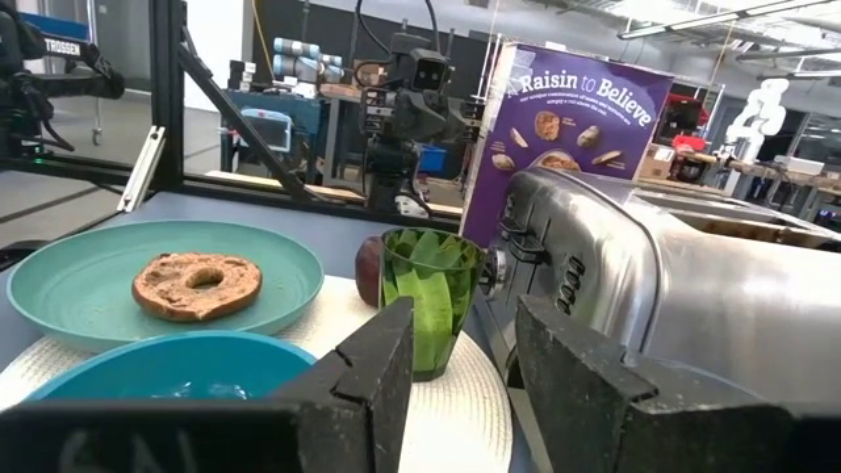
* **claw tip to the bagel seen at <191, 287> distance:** 0.364 m
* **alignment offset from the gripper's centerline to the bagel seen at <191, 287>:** left 0.227 m and down 0.125 m
